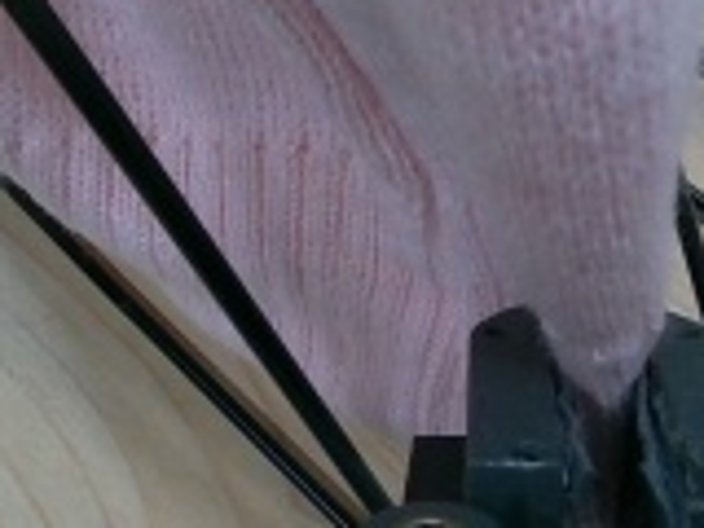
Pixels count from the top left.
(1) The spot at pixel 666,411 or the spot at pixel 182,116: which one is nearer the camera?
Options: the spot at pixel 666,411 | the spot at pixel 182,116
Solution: the spot at pixel 666,411
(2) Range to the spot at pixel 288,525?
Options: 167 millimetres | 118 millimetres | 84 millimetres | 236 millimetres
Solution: 167 millimetres
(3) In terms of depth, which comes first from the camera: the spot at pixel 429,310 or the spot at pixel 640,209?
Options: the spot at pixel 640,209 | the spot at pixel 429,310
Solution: the spot at pixel 640,209
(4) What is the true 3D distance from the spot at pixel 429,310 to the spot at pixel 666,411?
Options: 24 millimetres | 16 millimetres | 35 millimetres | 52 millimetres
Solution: 52 millimetres
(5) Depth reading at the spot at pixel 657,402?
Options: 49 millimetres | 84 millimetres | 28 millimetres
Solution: 84 millimetres
